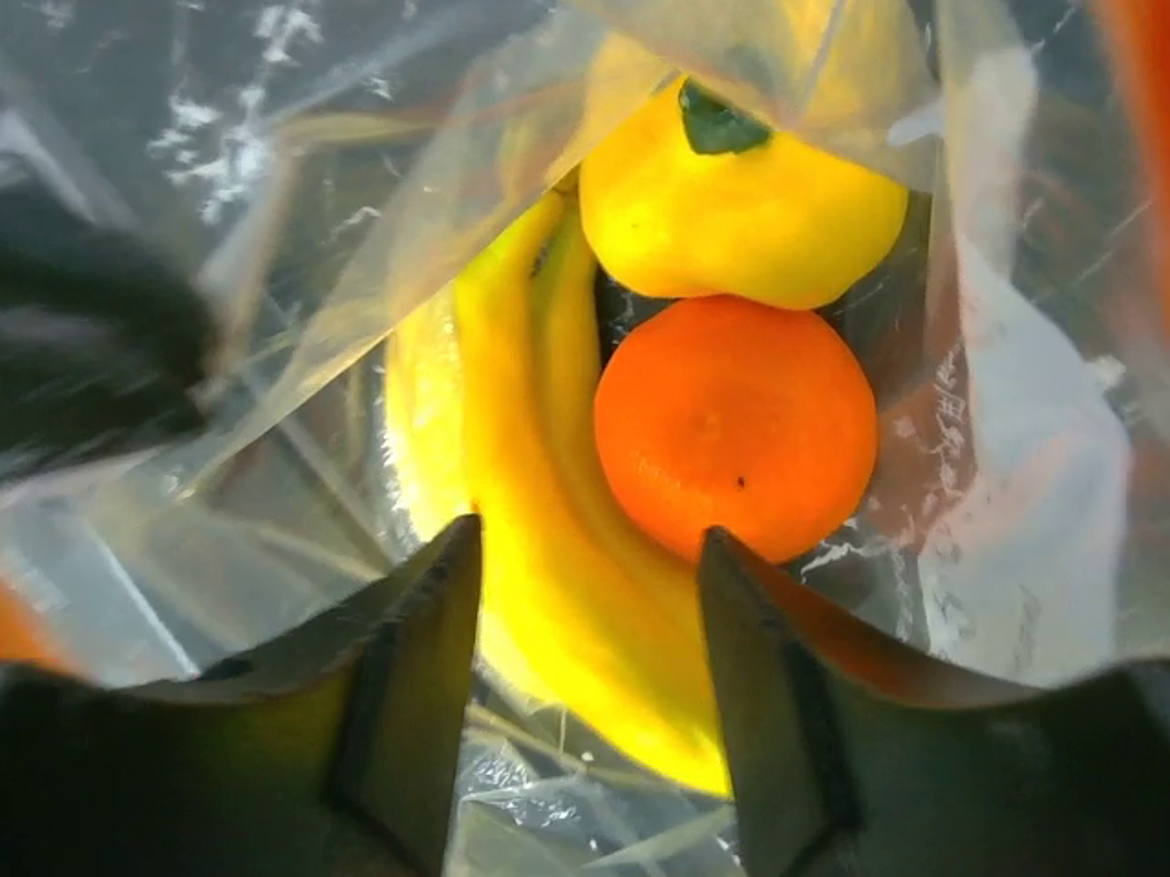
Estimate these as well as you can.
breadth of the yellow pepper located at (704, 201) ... 1.4 in.
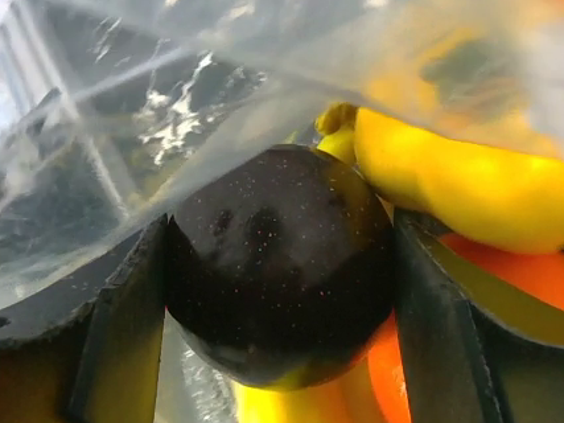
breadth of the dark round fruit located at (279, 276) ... 2.4 in.
